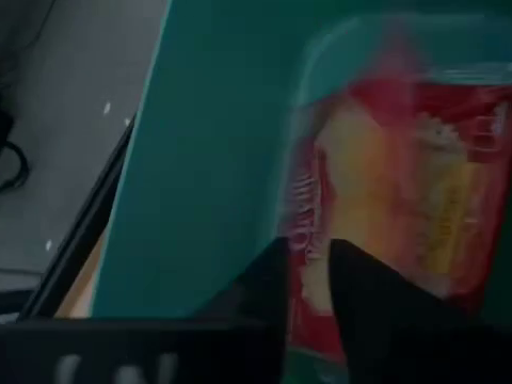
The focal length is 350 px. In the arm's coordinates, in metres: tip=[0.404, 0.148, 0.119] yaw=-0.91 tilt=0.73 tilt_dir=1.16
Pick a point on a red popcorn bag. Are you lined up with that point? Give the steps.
Red popcorn bag: at (419, 182)
Going straight down, the gripper lands at: (363, 271)
Gap right in the image ≈ 0.032 m
Gap up in the image ≈ 0.043 m
Image right, in the arm's axes = (cos(yaw), sin(yaw)) = (cos(-0.91), sin(-0.91)) = (0.614, -0.790)
Image up, in the arm's axes = (-sin(yaw), cos(yaw)) = (0.790, 0.614)
Move = gap right · image right + gap up · image up = 0.032 · (0.614, -0.790) + 0.043 · (0.790, 0.614) = (0.054, 0.001) m
New position = tip + move = (0.404, 0.148) + (0.054, 0.001) = (0.458, 0.149) m
Distance to move = √(0.054² + 0.001²) = 0.054 m
Lined up (within 0.02 m)? 0.054 ≥ 0.02, so no
